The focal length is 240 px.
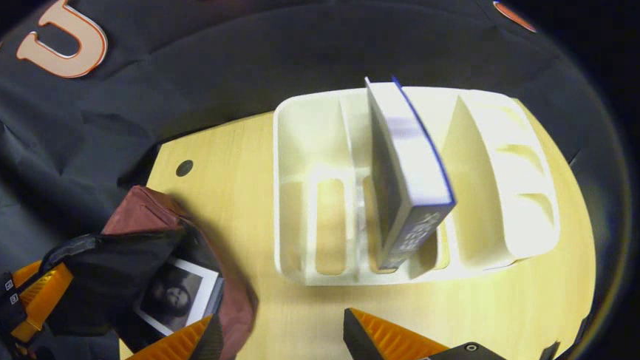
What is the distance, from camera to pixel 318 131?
0.356 m

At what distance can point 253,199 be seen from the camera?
0.453 meters

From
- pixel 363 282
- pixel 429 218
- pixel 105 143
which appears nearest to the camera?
pixel 429 218

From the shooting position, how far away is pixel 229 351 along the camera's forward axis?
260 mm

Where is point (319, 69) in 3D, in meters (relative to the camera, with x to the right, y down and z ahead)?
(0.011, -0.251, 0.433)

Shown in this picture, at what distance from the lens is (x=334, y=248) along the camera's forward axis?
0.363 meters

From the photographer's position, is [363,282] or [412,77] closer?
[363,282]

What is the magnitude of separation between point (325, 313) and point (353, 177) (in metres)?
0.264

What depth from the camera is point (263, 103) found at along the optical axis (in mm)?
535

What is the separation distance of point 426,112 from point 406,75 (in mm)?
210

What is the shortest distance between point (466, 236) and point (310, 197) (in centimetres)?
27.3

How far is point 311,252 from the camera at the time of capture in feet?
1.199

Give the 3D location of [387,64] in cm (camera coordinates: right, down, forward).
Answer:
(14.7, -26.7, 41.8)

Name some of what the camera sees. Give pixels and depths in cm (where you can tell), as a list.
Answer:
- white-bordered cover (178, 299)
- white bookshelf (307, 131): 35.3 cm
- schoolbag (144, 217): 34.4 cm

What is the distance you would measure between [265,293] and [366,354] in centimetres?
29.9

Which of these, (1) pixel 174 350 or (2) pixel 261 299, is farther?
(2) pixel 261 299

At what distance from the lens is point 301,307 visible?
31.7cm

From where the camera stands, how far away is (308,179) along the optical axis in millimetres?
432
